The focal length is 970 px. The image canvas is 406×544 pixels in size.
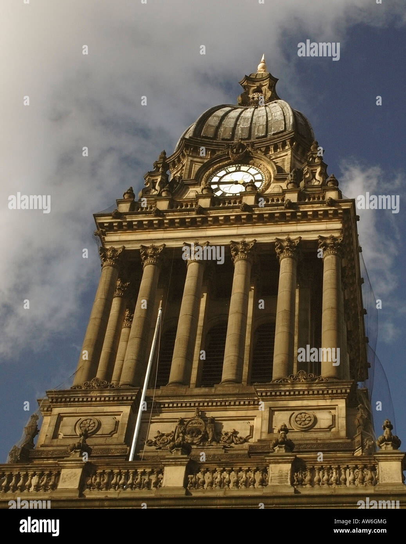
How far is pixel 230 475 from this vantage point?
27.2 m

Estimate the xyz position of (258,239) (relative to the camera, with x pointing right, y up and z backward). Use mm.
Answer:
(2545, 1468, -44125)

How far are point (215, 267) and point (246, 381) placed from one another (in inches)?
289

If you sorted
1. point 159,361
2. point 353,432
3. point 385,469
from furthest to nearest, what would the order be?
point 159,361 → point 353,432 → point 385,469

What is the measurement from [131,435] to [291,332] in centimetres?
817

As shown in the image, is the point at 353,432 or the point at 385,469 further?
the point at 353,432

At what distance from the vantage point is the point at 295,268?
4247 centimetres

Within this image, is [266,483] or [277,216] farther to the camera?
[277,216]

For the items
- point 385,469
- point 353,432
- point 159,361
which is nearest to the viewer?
point 385,469

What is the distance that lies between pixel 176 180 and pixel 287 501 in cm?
2802

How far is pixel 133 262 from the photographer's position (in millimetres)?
45156

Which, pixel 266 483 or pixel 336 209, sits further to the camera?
pixel 336 209

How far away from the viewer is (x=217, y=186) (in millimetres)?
50156

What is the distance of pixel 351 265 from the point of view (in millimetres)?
45188

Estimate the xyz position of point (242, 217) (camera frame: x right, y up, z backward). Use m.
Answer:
(1.83, 2.54, -44.84)

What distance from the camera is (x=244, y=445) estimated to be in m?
33.8

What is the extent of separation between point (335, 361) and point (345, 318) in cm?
924

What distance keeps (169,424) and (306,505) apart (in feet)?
35.0

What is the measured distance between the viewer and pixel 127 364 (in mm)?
38938

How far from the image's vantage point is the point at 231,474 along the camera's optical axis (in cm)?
2720

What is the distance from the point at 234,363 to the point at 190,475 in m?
11.3

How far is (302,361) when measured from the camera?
3906 centimetres

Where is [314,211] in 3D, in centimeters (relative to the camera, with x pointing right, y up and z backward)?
(510, 276, -4422)
